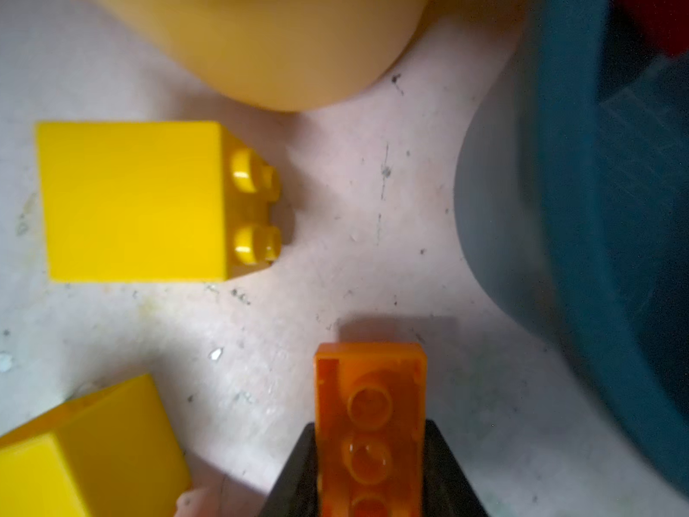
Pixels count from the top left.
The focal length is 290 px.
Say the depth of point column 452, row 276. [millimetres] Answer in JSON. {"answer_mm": 95}
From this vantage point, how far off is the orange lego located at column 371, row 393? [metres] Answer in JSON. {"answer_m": 0.078}
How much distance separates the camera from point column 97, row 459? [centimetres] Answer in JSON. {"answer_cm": 8.0}
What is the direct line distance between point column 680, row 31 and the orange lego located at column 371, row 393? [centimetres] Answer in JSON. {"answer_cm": 12.3}
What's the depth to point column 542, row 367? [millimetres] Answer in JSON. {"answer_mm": 94}
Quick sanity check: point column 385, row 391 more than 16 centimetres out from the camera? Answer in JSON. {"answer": false}
